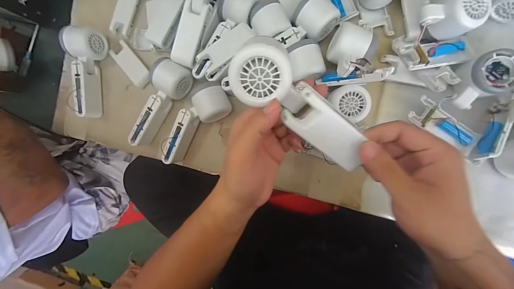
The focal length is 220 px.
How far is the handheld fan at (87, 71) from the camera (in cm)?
41.9
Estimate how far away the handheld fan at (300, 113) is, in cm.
21.0
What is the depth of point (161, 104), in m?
0.369
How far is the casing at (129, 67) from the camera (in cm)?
42.2
